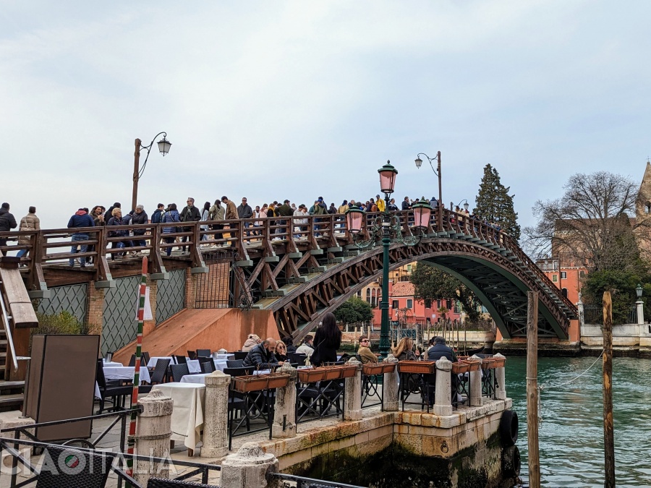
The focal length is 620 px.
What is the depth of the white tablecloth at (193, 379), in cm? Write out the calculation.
Edge pixels: (179, 382), (209, 374)
Physical span ≈ 38.1 cm
Apparent span = sqrt((209 - 179)^2 + (382 - 374)^2) = 31 px
Depth = focal length * physical span / apparent span = 620 * 38.1 / 31 = 762.0 cm
